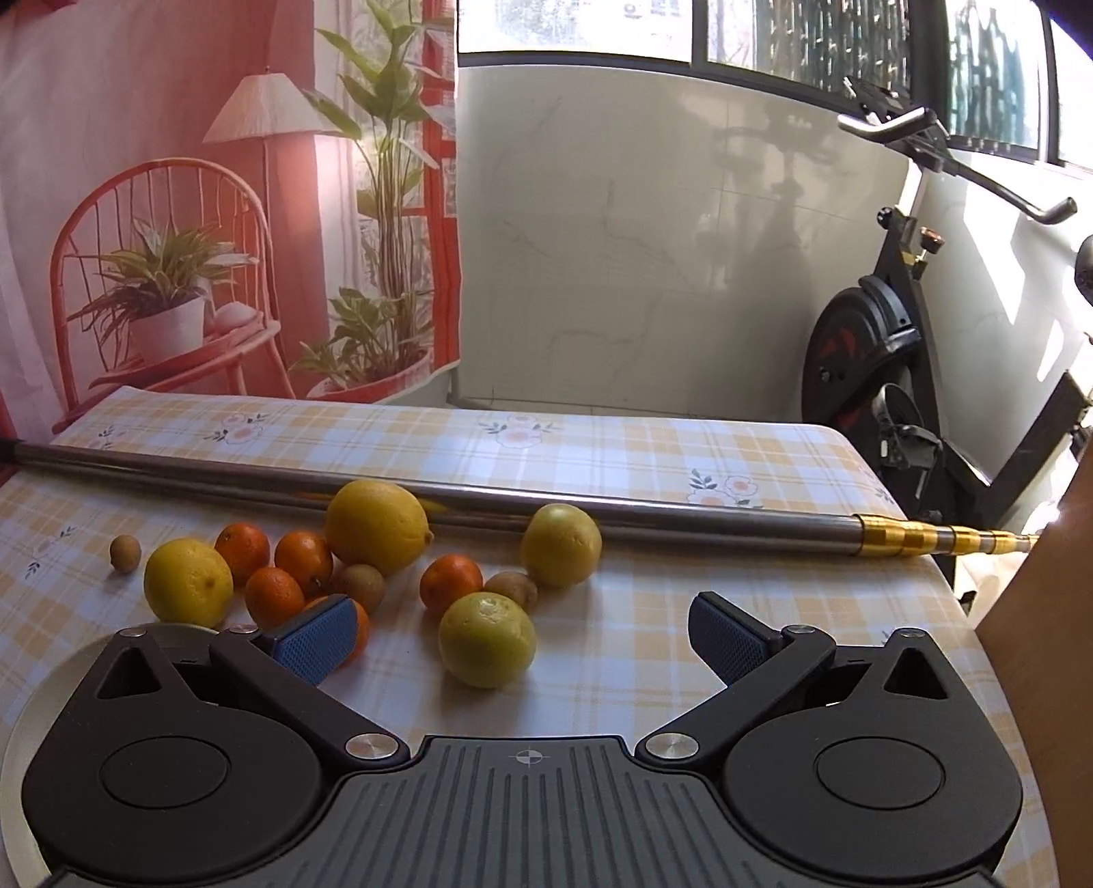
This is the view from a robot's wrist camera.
Relative to the long steel tube at (449,504), does the exercise bike at (871,358) belong to the background or the foreground of the shot?

the background

If a sideways scanning beam hits the lemon at (188,578) after the yellow-green round fruit at (487,636), is it travelling toward the left or right?

left

If a gripper meant to grasp the rightmost of the exercise bike at (871,358) or the long steel tube at (449,504) in the image slipped onto the other one, which did it end up grasping?

the long steel tube

If the rule is 'grab the lemon at (188,578) unless it is closer to the camera than the exercise bike at (871,358)', should the lemon at (188,578) be grabbed?

no

Mirror the photo across its vertical centre line. From the lemon at (188,578), which way is the exercise bike at (871,358) now, right or left?

left

With a gradient filter shading the upper part of the frame, which of the exercise bike at (871,358) or the yellow-green round fruit at (487,636) receives heavier shading?

the exercise bike

